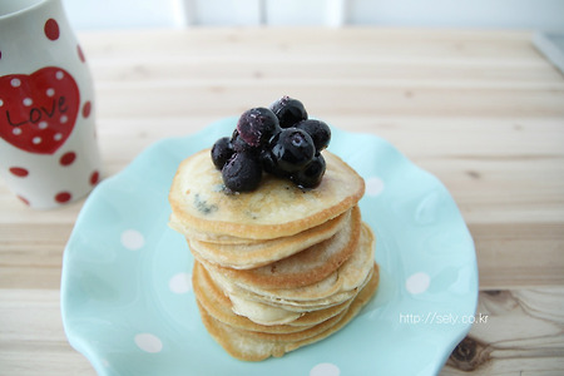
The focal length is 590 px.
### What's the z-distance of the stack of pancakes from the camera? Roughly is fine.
220 millimeters

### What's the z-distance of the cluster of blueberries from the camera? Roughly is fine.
223 millimeters

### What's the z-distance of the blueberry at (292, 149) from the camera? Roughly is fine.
217 millimeters

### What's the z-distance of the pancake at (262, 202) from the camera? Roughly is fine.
230 millimeters

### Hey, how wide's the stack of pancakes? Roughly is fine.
87 millimeters

